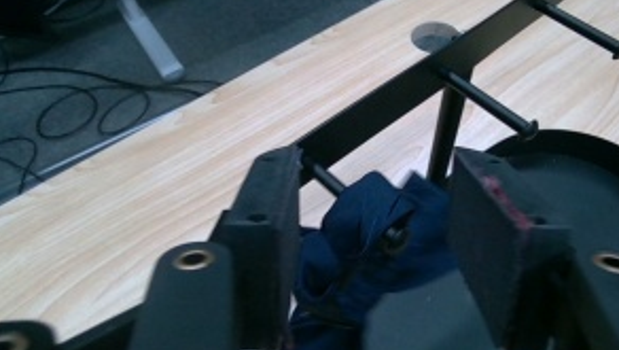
<question>dark blue cloth visible?</question>
<answer>Yes</answer>
<question>How far away from the viewer does pixel (13, 94) sit?</question>
<answer>1.409 metres</answer>
<question>depth from camera for pixel (567, 18)</question>
<answer>0.187 metres</answer>
<question>Locate the black rack with one point. Don't guess: give N/A if it isn't shown.</question>
<answer>(486, 43)</answer>
